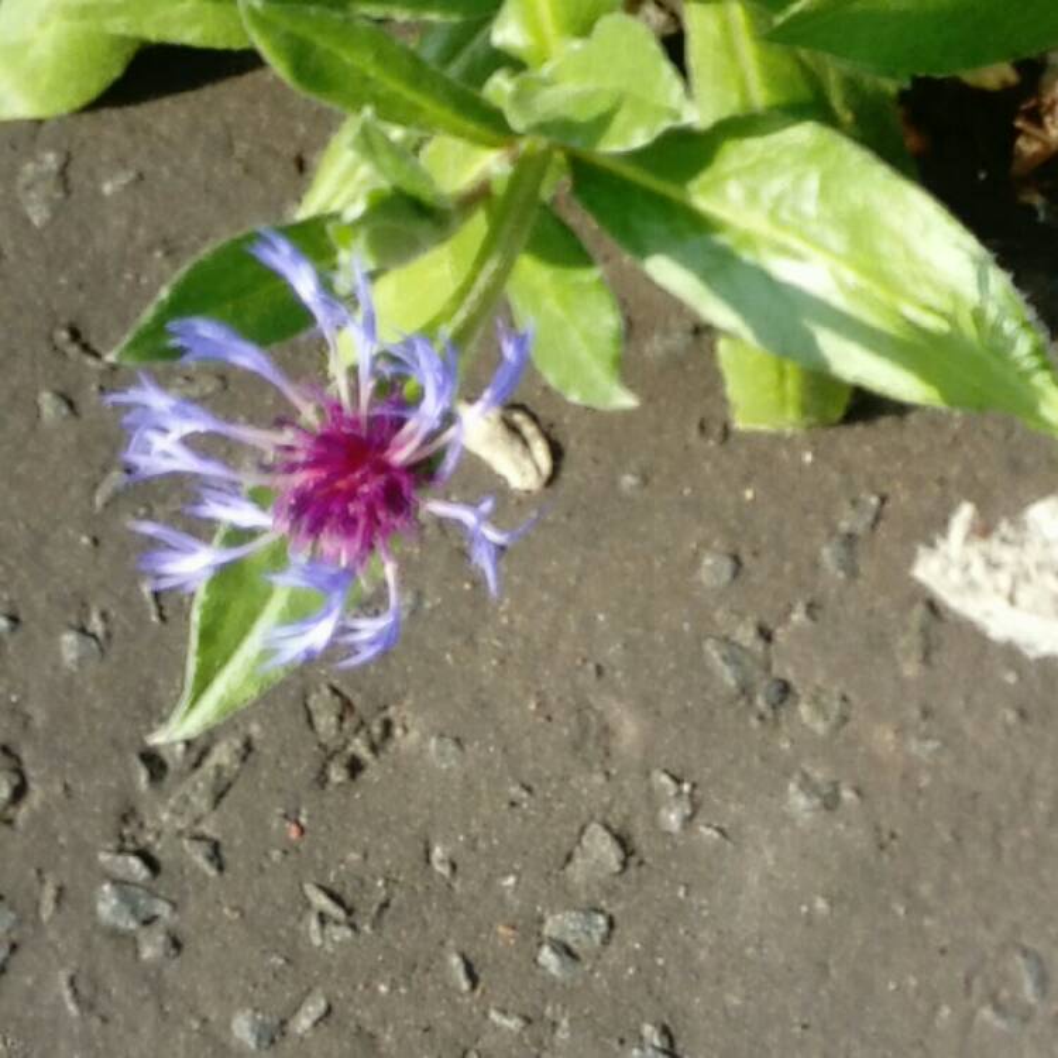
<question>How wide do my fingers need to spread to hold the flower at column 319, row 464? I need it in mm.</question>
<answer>49 millimetres wide.</answer>
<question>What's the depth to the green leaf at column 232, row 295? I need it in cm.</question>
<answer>The depth is 29.7 centimetres.</answer>
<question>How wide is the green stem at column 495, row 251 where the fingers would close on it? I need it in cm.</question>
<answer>0.5 centimetres</answer>
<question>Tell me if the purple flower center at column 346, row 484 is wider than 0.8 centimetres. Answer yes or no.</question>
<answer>yes</answer>
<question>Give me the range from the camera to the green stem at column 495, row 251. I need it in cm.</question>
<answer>I'd estimate 30.3 centimetres.</answer>
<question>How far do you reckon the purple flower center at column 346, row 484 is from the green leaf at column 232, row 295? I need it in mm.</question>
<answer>My estimate is 36 millimetres.</answer>
